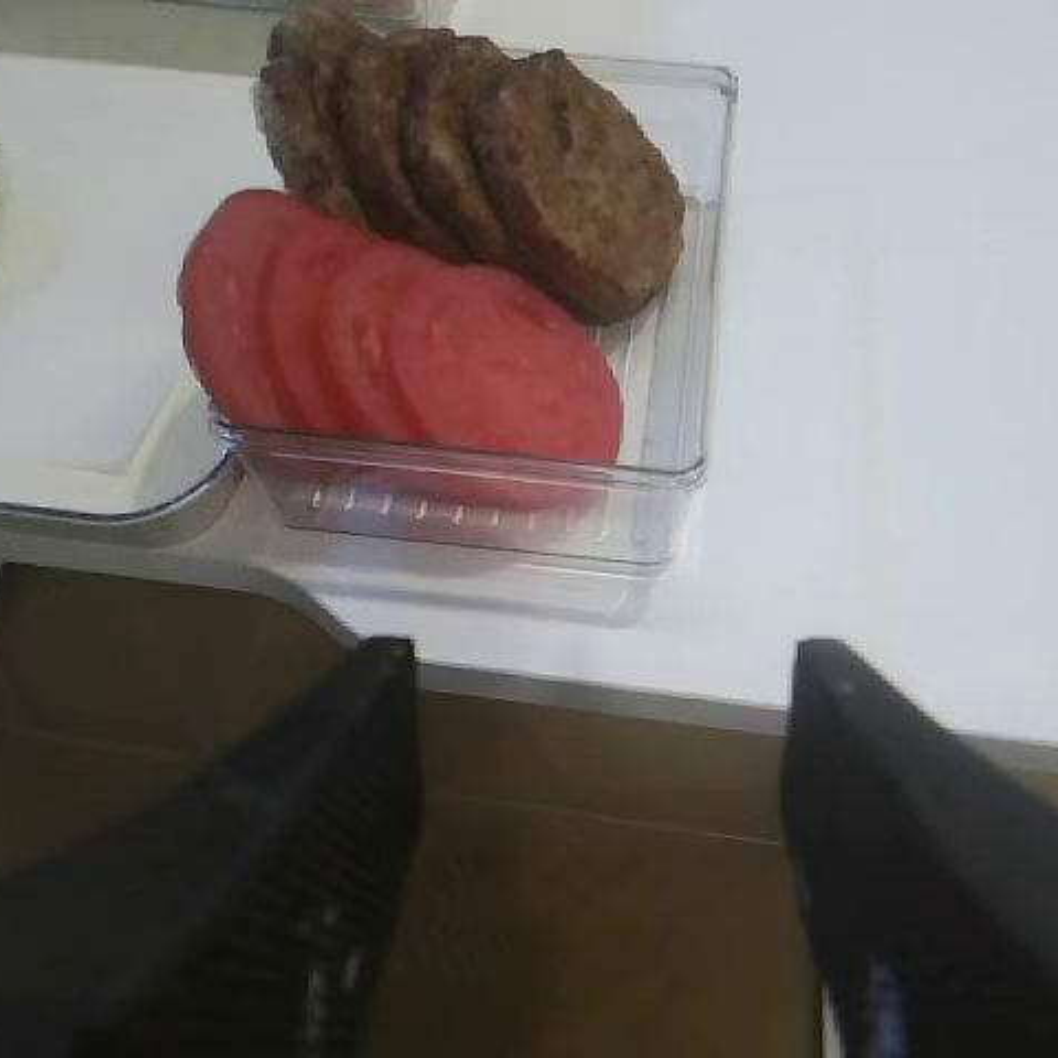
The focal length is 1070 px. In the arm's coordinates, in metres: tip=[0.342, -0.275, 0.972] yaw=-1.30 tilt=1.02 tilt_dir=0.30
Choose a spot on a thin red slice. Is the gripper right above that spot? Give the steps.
Thin red slice: pixel (228, 258)
Where the gripper would land: (629, 1007)
Gap right in the picture ≈ -0.104 m
Gap up in the picture ≈ 0.171 m
Picture right, in the arm's axes = (cos(yaw), sin(yaw)) = (cos(-1.30), sin(-1.30)) = (0.267, -0.964)
Picture up, in the arm's axes = (-sin(yaw), cos(yaw)) = (0.964, 0.267)
Move = gap right × picture right + gap up × picture up = -0.104 × (0.267, -0.964) + 0.171 × (0.964, 0.267) = (0.137, 0.146) m
Target = tip + move = (0.342, -0.275) + (0.137, 0.146) = (0.479, -0.129) m
Length of the move = √(0.137² + 0.146²) = 0.200 m
Lined up (within 0.02 m)? 0.200 ≥ 0.02, so no
